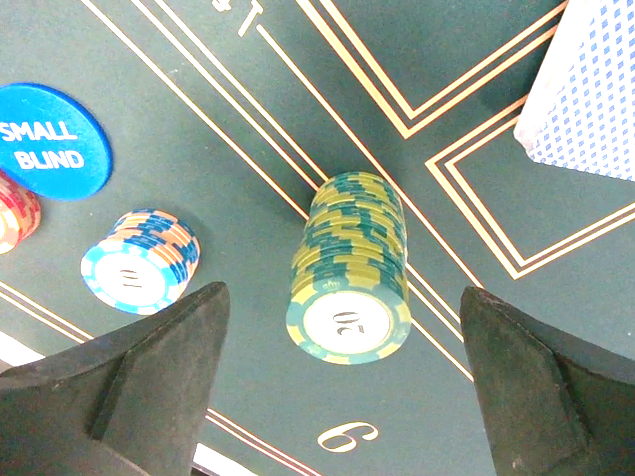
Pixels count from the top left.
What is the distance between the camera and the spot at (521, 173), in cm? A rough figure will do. 17
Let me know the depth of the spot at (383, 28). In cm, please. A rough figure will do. 14
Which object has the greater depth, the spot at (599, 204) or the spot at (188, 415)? spot at (599, 204)
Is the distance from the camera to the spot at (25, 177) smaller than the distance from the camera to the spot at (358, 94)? No.
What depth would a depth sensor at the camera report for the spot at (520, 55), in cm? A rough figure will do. 15
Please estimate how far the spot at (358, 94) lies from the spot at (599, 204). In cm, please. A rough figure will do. 11
